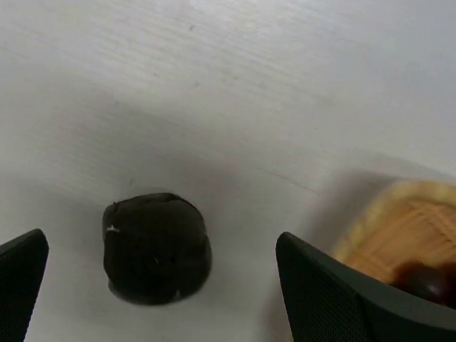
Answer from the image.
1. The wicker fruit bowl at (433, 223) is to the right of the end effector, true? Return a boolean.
True
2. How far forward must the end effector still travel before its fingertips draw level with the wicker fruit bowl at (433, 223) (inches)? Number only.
0.9
